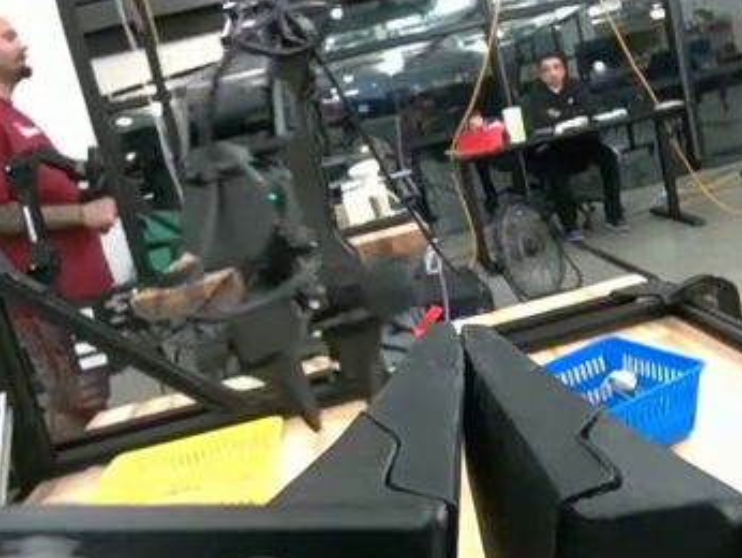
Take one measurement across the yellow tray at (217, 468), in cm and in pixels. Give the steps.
True size ≈ 15.3 cm
Edge pixels: (111, 463), (279, 460)
Size in pixels = √((279 - 111)² + (463 - 460)²) = 168 px
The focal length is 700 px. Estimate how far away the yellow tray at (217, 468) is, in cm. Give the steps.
Distance = focal length × true size / size in pixels = 700 × 15.3 / 168 = 63.8 cm
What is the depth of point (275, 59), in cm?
50.5
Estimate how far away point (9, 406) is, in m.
0.733
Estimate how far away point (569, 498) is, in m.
0.061
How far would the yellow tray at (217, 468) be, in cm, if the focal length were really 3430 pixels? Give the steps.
Distance = focal length × true size / size in pixels = 3430 × 15.3 / 168 = 312.4 cm
